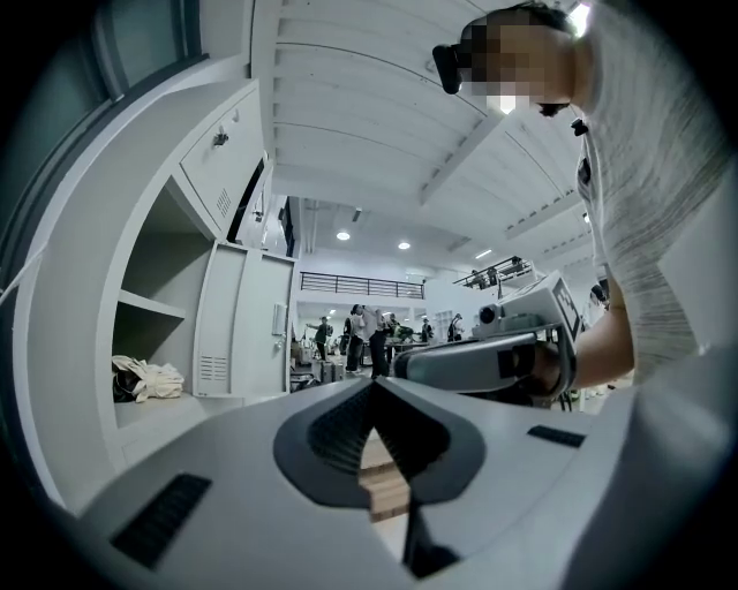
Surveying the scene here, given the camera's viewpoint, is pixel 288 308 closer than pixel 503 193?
Yes

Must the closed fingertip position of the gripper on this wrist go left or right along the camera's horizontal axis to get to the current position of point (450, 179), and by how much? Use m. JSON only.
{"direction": "right", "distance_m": 0.794}

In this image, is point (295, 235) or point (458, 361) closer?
point (458, 361)

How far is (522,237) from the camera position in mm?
2235

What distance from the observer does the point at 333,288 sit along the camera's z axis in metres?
4.19

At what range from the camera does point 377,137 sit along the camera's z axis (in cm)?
124.2

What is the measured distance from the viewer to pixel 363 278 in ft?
14.49

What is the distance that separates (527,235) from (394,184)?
2.31m

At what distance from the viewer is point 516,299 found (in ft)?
0.44

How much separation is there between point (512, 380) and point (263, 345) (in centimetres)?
51.8

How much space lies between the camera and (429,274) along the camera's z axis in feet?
15.71

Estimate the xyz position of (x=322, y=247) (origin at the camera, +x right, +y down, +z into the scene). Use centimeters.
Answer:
(-124.2, -127.1, 432.8)

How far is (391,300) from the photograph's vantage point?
14.827 feet

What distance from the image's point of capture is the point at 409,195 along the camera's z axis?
187.0 centimetres

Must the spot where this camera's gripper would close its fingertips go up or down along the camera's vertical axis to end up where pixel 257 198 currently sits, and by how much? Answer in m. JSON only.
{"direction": "up", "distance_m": 0.403}

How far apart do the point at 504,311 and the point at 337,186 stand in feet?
6.48

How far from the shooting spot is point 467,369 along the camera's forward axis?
92 millimetres

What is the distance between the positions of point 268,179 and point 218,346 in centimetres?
63.6

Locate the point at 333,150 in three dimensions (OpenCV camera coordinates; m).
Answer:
(-0.345, -1.386, 1.349)

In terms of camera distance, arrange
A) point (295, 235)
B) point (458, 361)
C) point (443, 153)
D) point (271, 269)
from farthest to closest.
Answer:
1. point (295, 235)
2. point (443, 153)
3. point (271, 269)
4. point (458, 361)

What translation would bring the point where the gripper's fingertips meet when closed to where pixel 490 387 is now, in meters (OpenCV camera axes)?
(0.069, 0.005, -0.019)

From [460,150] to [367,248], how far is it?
320.0 centimetres

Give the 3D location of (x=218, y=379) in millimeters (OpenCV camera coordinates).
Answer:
(-378, 209, 327)

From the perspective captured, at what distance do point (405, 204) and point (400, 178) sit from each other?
30.7 cm

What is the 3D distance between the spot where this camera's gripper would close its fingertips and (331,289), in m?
4.17

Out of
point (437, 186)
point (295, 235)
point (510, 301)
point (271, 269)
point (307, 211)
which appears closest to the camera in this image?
point (510, 301)
